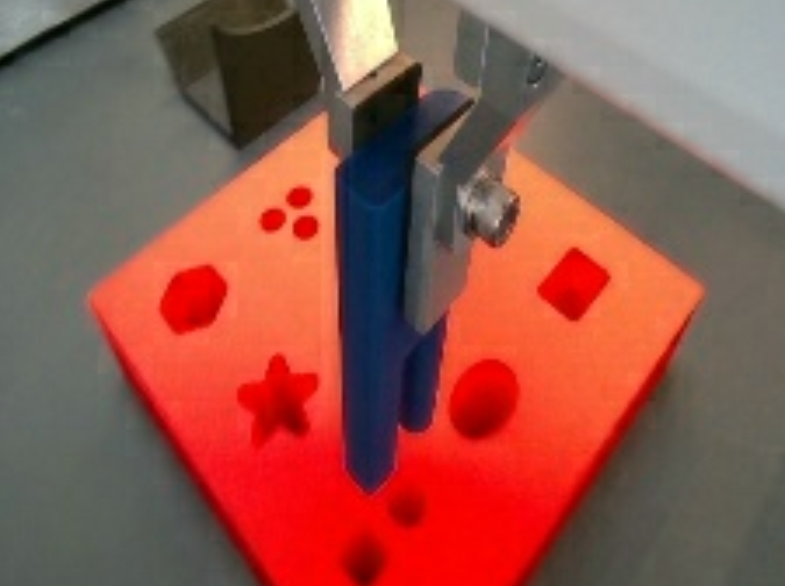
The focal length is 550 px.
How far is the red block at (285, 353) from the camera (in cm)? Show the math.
Physical span: about 23.4 cm
Opposite edges: (137, 257), (555, 529)
Span in the image = sqrt((555 - 137)^2 + (529 - 257)^2) = 499 px
Depth = focal length * physical span / span in the image = 550 * 23.4 / 499 = 25.8 cm
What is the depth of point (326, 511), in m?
0.226
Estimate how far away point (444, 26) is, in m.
0.488
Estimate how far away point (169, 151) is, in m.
0.419
